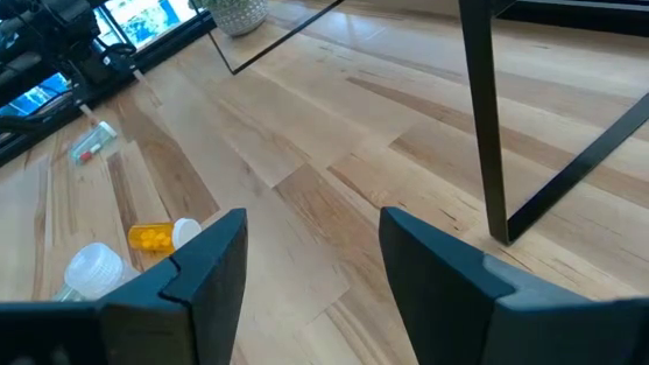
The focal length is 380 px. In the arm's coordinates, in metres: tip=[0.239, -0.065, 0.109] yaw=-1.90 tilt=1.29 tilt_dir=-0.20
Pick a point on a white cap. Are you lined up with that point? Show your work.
White cap: at (187, 227)
Going straight down, the gripper lands: below the image
Error right in the image ≈ -0.136 m
Error up in the image ≈ 0.122 m
Image right, in the arm's axes = (cos(yaw), sin(yaw)) = (cos(-1.90), sin(-1.90)) = (-0.323, -0.946)
Image up, in the arm's axes = (-sin(yaw), cos(yaw)) = (0.946, -0.323)
Move = error right · image right + error up · image up = -0.136 · (-0.323, -0.946) + 0.122 · (0.946, -0.323) = (0.159, 0.089) m
New position = tip + move = (0.239, -0.065) + (0.159, 0.089) = (0.398, 0.024) m
Length of the move = √(0.159² + 0.089²) = 0.182 m
Lined up (within 0.02 m)? 0.182 ≥ 0.02, so no
